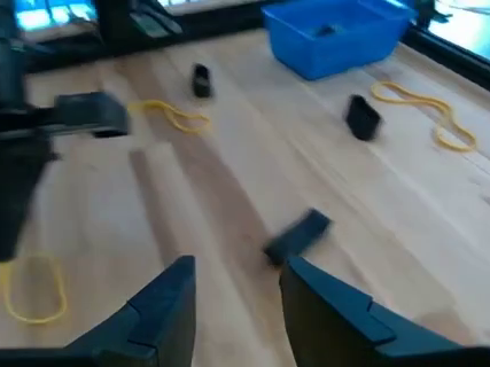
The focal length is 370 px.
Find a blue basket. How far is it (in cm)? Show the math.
Position in the image: (317, 61)
Edges: (271, 45), (408, 24)
Apparent size = sqrt((408 - 271)^2 + (45 - 24)^2) = 139 px
Real size: about 16.3 cm
Depth = focal length * real size / apparent size = 370 * 16.3 / 139 = 43.4 cm
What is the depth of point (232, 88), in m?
0.451
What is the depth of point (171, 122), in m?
0.408
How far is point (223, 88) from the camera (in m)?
0.452
